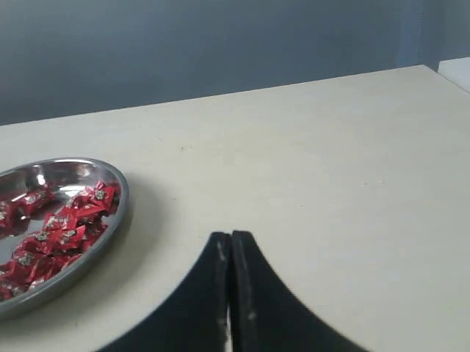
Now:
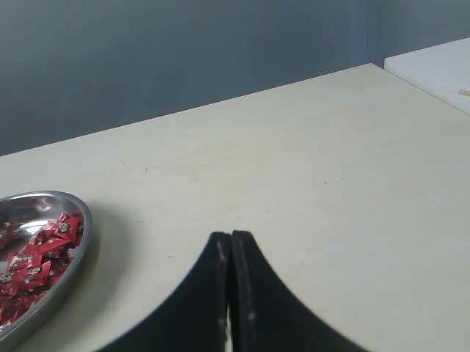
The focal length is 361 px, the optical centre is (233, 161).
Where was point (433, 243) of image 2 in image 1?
out of view
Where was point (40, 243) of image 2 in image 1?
[76, 207]
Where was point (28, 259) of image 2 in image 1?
[63, 221]
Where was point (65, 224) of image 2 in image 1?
[102, 192]
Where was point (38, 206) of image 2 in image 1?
[78, 171]
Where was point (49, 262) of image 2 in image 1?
[83, 226]
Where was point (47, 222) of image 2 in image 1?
[84, 188]
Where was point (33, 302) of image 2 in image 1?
[66, 263]
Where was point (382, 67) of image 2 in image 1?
[435, 70]
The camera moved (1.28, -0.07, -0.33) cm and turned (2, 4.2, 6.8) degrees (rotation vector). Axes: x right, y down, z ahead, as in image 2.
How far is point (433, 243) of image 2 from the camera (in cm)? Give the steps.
Same point in image 1: out of view, so can't triangulate
Estimated depth ~ 32.1 cm
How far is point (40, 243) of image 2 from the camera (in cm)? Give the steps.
Same point in image 1: (76, 207)
Lens distortion: small
Corrected for the turn = (76, 207) rotated by (-2, -4.2, -6.8) degrees = (50, 242)
Disparity in x = 50 - 40 = 10 px
Pixels from centre = 50 - 233 = -183 px
Depth = (focal length * move right - pixels from centre * move ahead) / disparity = (361 * 1.28 - (-183) * (-0.33)) / 10 = (462.08 - 60.39) / 10 = 401.69 / 10 = 40.2 cm
